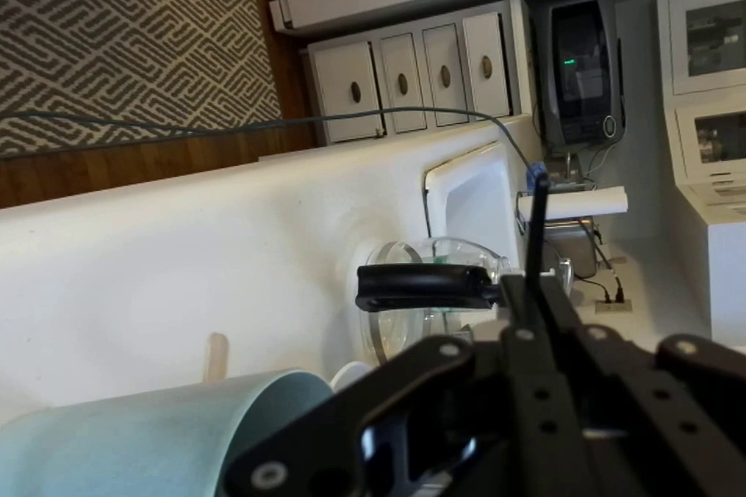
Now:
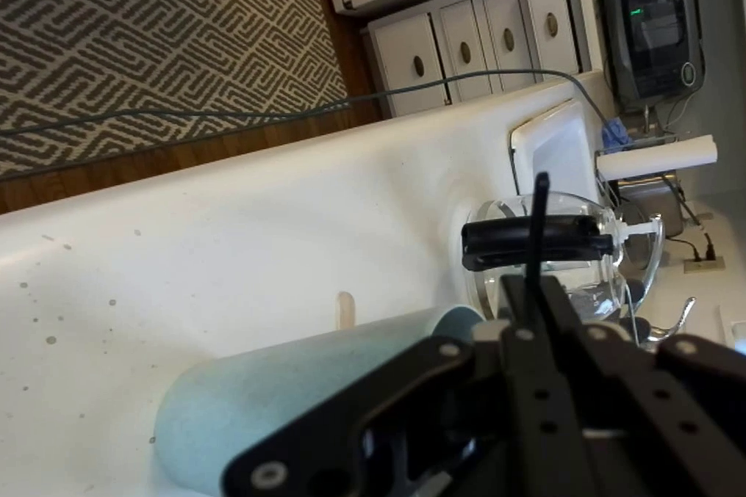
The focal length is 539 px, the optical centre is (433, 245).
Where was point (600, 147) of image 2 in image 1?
[523, 188]
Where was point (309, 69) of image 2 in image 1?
[241, 84]
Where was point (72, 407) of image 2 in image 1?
out of view
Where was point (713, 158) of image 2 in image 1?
[624, 208]
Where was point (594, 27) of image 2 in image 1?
[526, 74]
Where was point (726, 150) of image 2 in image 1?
[641, 198]
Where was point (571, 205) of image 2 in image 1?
[469, 252]
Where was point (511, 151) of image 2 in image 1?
[425, 192]
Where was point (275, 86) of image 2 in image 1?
[204, 98]
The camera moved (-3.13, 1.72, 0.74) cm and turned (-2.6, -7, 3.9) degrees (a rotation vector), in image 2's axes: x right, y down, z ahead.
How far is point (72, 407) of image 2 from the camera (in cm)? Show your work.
In image 1: out of view, so can't triangulate
Depth by eye ≈ 19.0 cm
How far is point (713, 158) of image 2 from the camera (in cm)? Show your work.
In image 1: (624, 208)
Lens distortion: small
Without the rotation = (624, 208) rotated by (2.6, 7, -3.9) degrees = (699, 165)
Parallax in x = 699 - 713 = -14 px
Pixels from centre = 699 - 433 = 266 px
Depth = (focal length * move right - pixels from centre * move ahead) / parallax = (539 * (-3.13) - 266 * 0.74) / (-14) = (-1687.07 - 196.84) / (-14) = -1883.91 / (-14) = 134.6 cm
